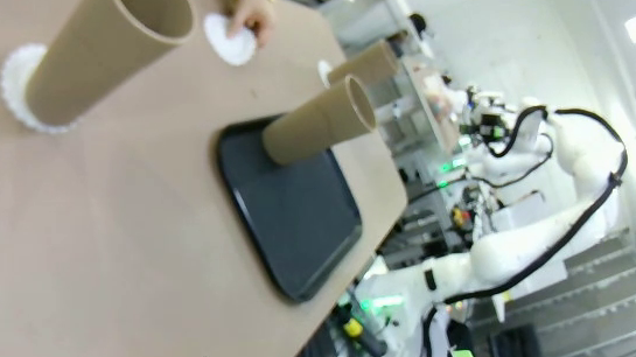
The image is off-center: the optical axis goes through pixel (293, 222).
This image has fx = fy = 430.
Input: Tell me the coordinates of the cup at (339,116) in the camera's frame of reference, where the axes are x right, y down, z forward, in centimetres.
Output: (6.1, -14.1, 55.3)
